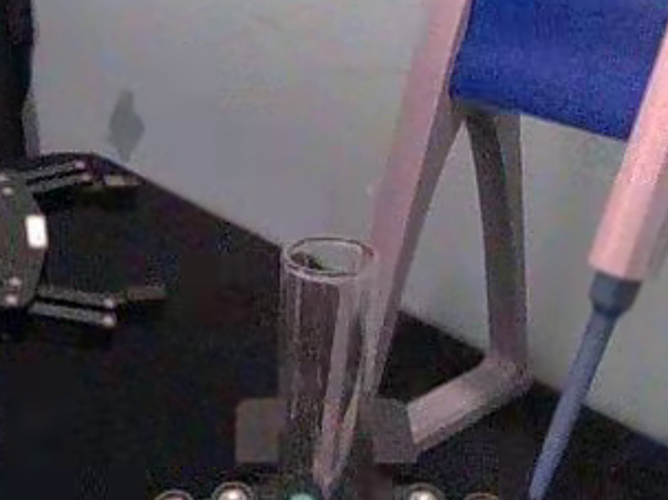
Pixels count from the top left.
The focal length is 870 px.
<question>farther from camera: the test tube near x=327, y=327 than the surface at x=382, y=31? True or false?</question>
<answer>false</answer>
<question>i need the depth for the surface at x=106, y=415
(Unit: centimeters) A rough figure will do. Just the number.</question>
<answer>51</answer>
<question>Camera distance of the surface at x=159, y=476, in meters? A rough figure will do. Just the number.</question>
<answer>0.46</answer>
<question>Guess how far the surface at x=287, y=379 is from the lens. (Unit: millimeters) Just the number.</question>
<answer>143</answer>
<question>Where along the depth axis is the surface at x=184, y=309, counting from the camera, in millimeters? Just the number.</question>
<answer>629</answer>
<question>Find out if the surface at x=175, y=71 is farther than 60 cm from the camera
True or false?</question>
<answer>true</answer>
